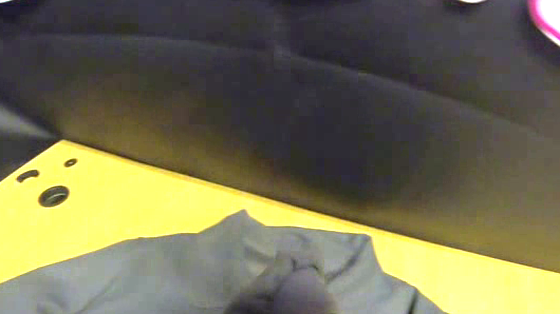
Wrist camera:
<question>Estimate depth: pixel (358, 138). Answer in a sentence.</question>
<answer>Looking through the camera, pixel (358, 138) is about 30.6 cm away.</answer>
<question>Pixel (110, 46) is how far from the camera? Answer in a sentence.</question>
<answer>Pixel (110, 46) appears at a camera distance of 29.9 cm.</answer>
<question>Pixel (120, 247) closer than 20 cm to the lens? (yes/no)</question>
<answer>no</answer>
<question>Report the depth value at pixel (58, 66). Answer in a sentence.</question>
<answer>The range from the camera to pixel (58, 66) is 34.6 cm.</answer>
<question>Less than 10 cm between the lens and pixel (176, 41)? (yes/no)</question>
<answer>no</answer>
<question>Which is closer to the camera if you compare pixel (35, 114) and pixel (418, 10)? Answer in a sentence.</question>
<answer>In the depth comparison of pixel (35, 114) and pixel (418, 10), the closer one is pixel (418, 10).</answer>
